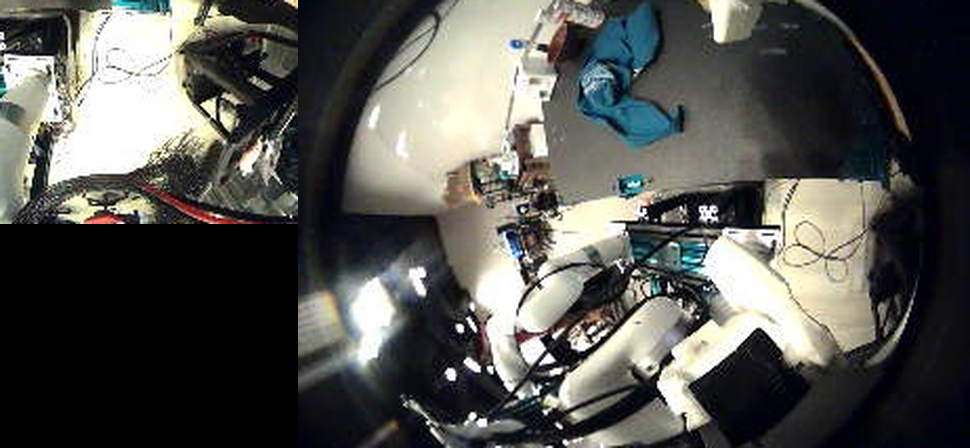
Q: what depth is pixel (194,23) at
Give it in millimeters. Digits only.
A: 1002
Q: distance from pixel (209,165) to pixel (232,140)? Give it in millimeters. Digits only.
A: 1898
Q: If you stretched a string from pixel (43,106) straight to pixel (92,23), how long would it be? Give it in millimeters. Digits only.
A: 840
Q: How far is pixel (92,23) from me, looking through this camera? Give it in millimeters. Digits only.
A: 860
